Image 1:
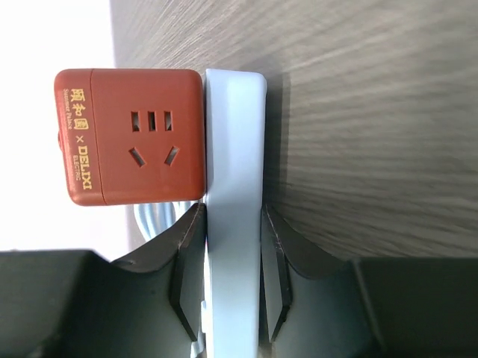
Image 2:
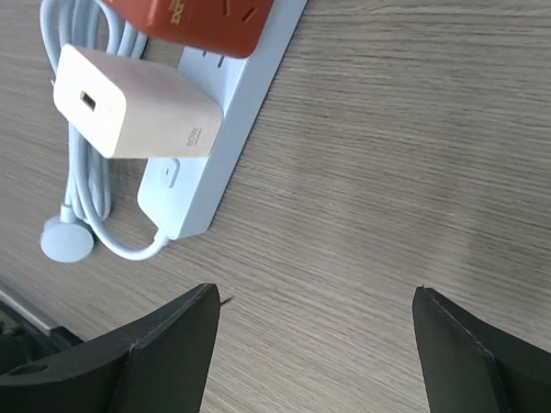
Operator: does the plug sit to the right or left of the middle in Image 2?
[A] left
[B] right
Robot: A
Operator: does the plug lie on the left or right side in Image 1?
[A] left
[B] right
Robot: A
